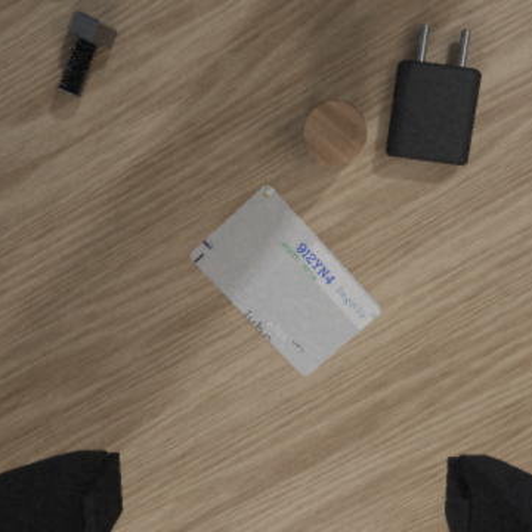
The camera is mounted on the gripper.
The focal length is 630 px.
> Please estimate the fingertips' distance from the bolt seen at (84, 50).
Roughly 0.234 meters.
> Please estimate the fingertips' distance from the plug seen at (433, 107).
Roughly 0.206 meters.
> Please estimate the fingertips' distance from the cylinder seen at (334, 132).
Roughly 0.177 meters.
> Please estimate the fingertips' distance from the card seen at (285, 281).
Roughly 0.193 meters.
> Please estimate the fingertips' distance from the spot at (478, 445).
Roughly 0.228 meters.
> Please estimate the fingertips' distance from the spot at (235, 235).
Roughly 0.198 meters.
